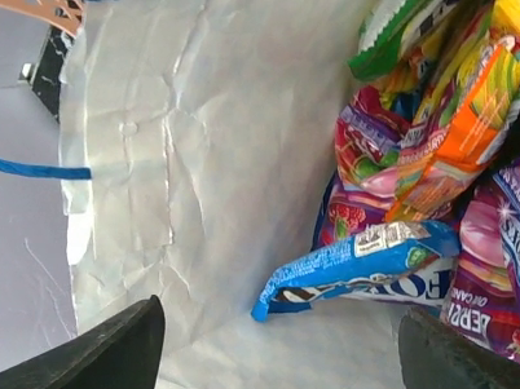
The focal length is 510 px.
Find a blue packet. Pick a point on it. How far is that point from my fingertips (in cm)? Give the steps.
Where the fingertips would meet: at (277, 310), depth: about 14.9 cm
Blue packet: at (384, 255), depth: about 25.6 cm
Forward = object depth - fingertip depth = 25.6 - 14.9 = 10.7 cm
Right of the fingertips: about 5.3 cm
Down from the fingertips: about -1.4 cm
Total distance = sqrt(forward^2 + right^2 + down^2) = sqrt(10.7^2 + 5.3^2 + (-1.4)^2) = 12.0 cm
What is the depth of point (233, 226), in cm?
27.5
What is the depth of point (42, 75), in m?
0.607
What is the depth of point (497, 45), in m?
0.178
